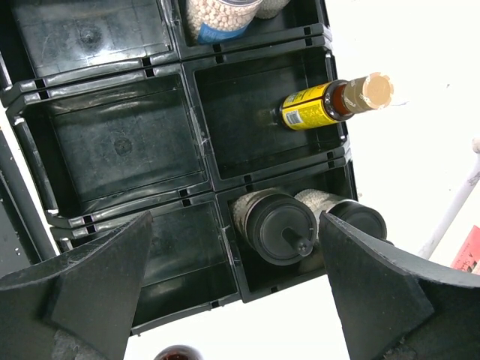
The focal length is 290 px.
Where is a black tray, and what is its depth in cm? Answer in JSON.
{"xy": [107, 142], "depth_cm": 33.0}
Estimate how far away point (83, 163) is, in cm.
32.8
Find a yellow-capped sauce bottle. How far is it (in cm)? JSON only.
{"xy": [327, 104], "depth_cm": 25.8}
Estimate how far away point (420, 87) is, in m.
0.397
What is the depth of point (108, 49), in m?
0.316
